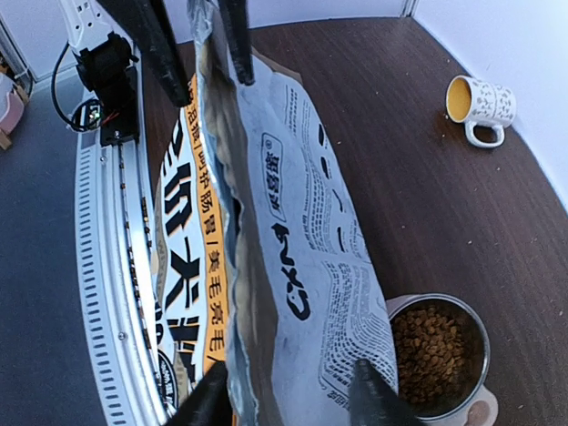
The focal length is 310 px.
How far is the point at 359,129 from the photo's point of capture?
1.569 ft

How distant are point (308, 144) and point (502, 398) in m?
0.42

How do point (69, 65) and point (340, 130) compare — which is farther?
point (69, 65)

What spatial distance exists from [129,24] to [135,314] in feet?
1.12

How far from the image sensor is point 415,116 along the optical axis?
50.2 centimetres

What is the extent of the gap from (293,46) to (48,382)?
2.347ft

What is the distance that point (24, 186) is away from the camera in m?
0.40

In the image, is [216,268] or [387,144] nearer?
[216,268]

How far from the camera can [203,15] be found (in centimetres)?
9.8

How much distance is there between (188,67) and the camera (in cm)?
53.6

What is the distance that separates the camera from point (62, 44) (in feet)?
1.60

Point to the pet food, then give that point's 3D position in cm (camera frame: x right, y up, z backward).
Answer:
(438, 353), at (16.1, -14.7, -27.2)

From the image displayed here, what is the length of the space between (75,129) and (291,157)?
0.49 meters

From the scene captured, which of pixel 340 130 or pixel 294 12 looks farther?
pixel 294 12

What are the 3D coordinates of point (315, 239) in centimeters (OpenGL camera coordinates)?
(1.6, -1.4, -16.0)

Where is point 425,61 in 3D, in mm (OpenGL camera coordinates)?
(318, 340, -586)

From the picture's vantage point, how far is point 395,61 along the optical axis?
574 millimetres

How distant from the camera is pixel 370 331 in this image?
19.2 centimetres
